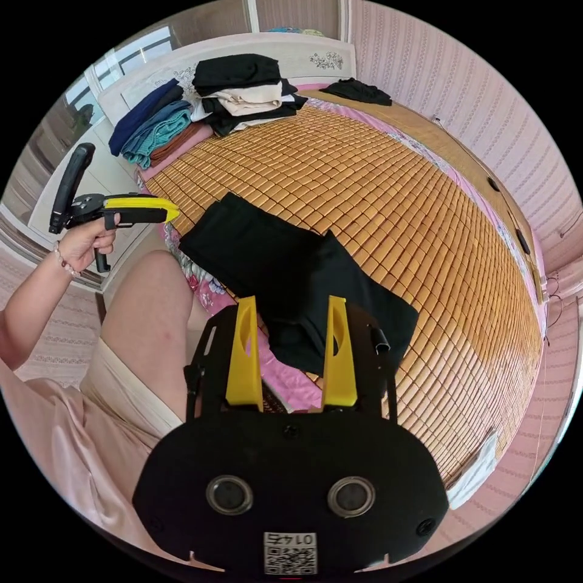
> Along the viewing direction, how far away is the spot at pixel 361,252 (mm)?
I'd say 311 mm.
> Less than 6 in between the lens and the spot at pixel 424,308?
no
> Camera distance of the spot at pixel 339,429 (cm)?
Depth: 4.4 cm.
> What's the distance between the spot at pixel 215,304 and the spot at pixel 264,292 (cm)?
It comes to 10.9 cm.
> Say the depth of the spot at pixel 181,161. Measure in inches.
That's 16.5 in.
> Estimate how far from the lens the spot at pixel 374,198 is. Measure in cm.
Around 34.7 cm.
